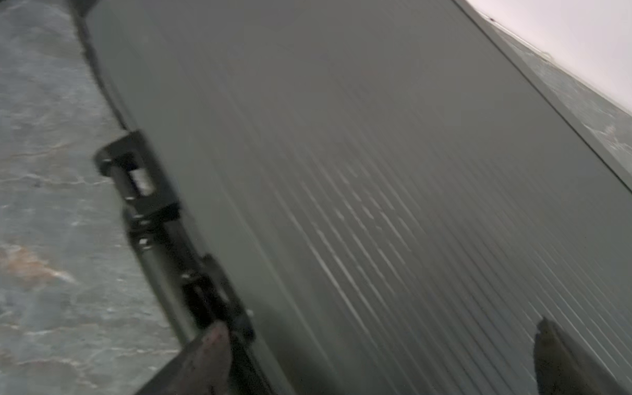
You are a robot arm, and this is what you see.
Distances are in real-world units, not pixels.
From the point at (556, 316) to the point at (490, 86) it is 4.6 in.
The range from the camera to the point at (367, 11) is 7.0 in.
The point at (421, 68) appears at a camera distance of 6.8 in.
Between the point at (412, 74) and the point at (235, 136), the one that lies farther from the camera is the point at (412, 74).
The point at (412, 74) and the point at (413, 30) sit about 1.4 in from each other.
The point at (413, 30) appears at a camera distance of 7.3 in.
